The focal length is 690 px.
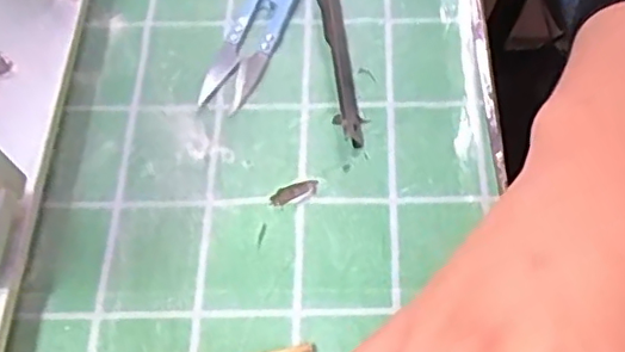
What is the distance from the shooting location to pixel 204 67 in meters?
0.325

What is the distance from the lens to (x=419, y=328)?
0.213 metres

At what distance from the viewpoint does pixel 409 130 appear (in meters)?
0.301

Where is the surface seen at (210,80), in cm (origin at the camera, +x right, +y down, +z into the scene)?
(-4.6, -4.3, 32.1)

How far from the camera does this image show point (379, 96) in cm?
31.1

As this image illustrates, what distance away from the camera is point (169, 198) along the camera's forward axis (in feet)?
0.980

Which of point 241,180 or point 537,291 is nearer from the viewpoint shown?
point 537,291

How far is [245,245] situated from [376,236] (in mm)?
53

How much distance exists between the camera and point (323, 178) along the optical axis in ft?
0.964

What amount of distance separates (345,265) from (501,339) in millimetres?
103

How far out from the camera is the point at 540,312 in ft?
0.592

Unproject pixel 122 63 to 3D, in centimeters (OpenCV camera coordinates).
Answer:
(-8.9, -5.3, 33.6)

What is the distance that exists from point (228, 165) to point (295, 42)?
0.228 ft

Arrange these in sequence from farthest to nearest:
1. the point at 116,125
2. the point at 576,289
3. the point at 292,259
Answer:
1. the point at 116,125
2. the point at 292,259
3. the point at 576,289

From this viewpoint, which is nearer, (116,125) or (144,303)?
(144,303)

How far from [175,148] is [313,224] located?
0.072 m

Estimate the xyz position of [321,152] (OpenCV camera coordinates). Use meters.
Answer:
(0.004, -0.010, 0.300)

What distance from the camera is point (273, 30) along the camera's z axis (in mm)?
330

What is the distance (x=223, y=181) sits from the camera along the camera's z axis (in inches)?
11.75

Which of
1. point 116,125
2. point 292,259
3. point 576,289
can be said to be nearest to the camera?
point 576,289

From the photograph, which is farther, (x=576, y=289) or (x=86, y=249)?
(x=86, y=249)

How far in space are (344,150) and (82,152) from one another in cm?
11.5
